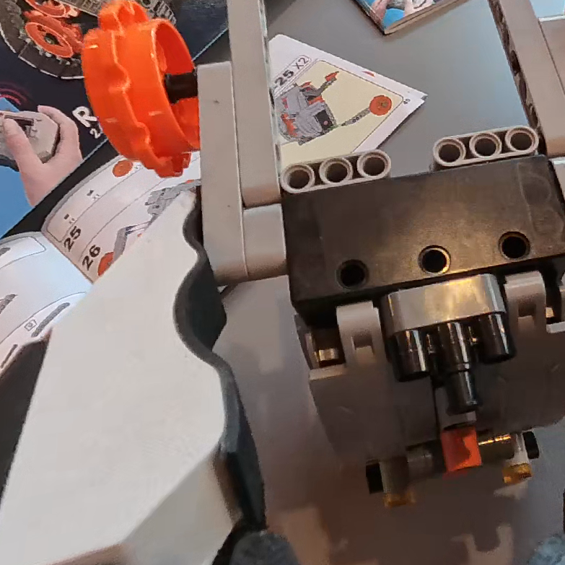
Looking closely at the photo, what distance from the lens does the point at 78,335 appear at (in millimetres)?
99

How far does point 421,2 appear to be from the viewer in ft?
1.105

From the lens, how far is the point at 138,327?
98mm

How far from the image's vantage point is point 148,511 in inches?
2.83

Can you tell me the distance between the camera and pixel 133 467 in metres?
0.077

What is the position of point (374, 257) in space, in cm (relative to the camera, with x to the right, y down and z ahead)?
(1.9, -0.5, 11.2)

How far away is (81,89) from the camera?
33.3 cm

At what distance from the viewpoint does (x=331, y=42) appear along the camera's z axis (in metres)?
0.356

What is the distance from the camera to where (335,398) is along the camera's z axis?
12.2cm

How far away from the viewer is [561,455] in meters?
0.191
